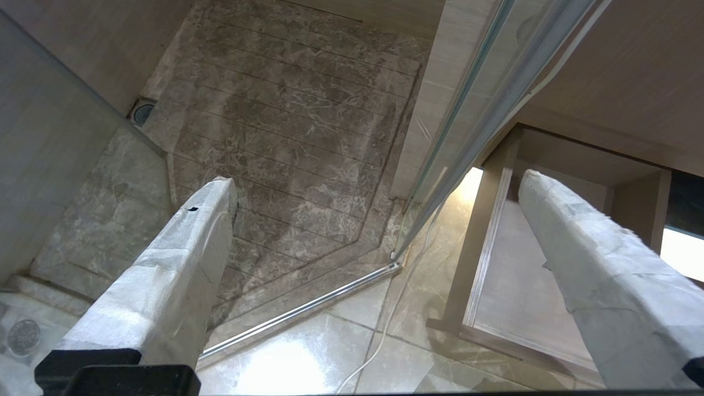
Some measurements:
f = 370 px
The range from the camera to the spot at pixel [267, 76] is 41.0 in.
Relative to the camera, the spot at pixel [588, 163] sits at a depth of 26.5 in.
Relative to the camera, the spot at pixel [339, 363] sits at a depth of 32.9 in.
